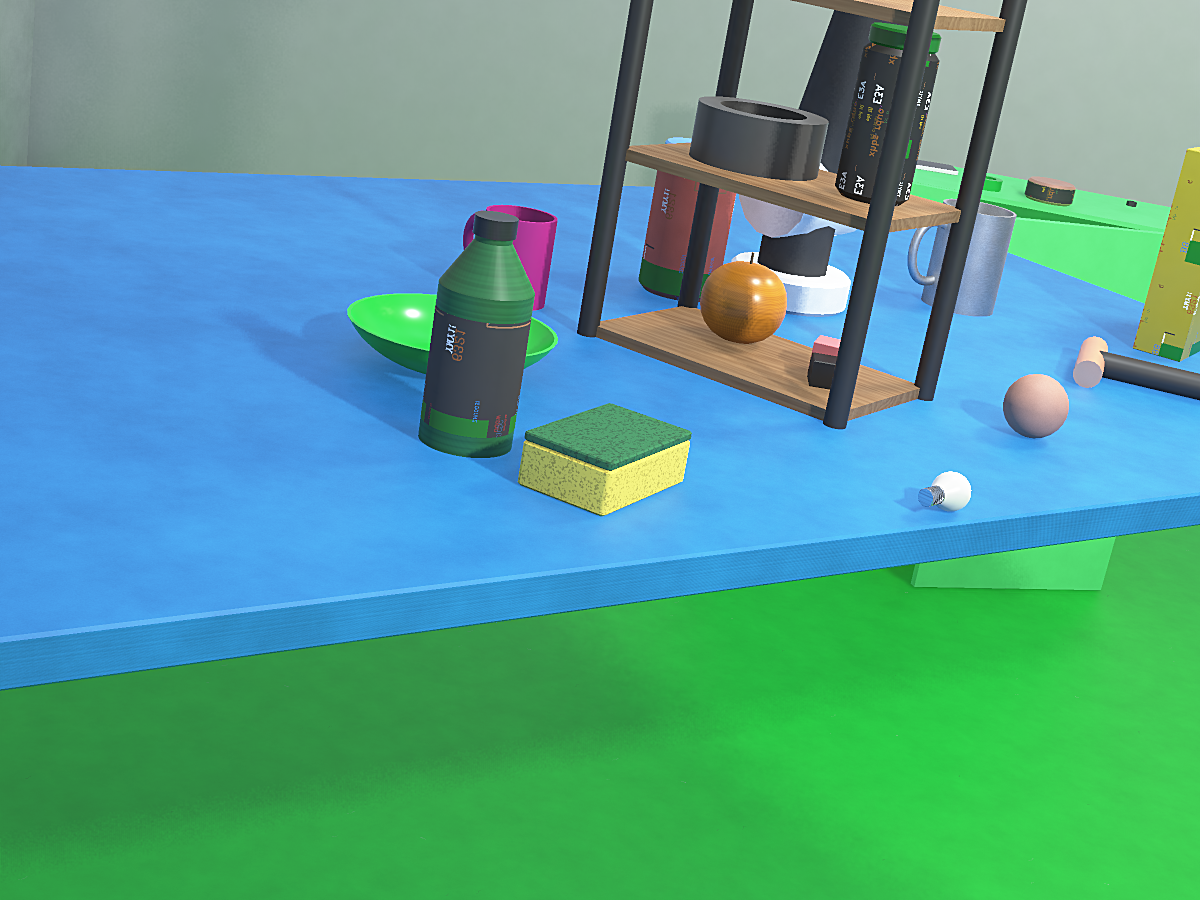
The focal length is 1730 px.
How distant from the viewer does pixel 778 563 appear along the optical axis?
1.14m

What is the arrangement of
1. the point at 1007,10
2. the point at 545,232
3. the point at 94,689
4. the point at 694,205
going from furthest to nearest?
1. the point at 94,689
2. the point at 694,205
3. the point at 545,232
4. the point at 1007,10

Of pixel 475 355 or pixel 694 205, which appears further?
pixel 694 205

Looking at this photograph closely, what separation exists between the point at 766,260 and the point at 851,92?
0.624 feet

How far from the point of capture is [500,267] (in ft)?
3.81

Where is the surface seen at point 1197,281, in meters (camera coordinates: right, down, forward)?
(0.615, -0.173, 1.778)

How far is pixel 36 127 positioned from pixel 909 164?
408.4 centimetres

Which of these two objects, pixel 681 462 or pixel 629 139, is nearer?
pixel 681 462

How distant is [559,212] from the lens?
201.5 cm

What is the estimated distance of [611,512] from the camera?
113.4cm

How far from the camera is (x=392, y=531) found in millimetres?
1048

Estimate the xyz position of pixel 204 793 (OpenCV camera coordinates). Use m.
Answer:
(-0.477, 0.414, 2.082)

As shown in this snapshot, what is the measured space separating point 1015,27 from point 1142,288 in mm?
1683

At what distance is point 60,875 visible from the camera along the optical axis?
74.21 inches

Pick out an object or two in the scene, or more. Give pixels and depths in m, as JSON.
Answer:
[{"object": "bottle", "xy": [478, 345], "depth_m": 1.164}, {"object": "bulb", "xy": [946, 492], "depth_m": 1.227}]

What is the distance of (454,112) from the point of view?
4.74 meters

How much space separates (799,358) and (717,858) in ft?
2.73

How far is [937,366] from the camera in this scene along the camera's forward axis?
1.50m
